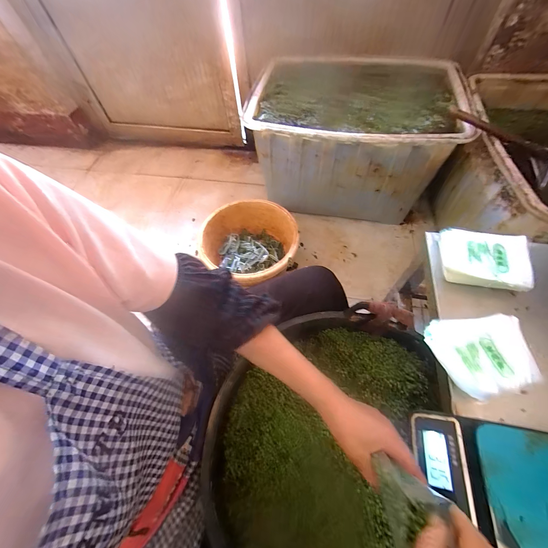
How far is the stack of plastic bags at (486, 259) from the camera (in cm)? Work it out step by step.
Endpoints: (439, 253), (531, 264)
Actual size ≈ 18.4 cm
Size in pixels = √((531 - 439)² + (264 - 253)²) = 93 px
Focal length ≈ 250 px
Depth = focal length × actual size / size in pixels = 250 × 18.4 / 93 = 49.5 cm
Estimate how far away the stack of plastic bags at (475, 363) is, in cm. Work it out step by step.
Endpoints: (424, 330), (541, 379)
Actual size ≈ 21.4 cm
Size in pixels = √((541 - 424)² + (379 - 330)²) = 127 px
Depth = focal length × actual size / size in pixels = 250 × 21.4 / 127 = 42.1 cm
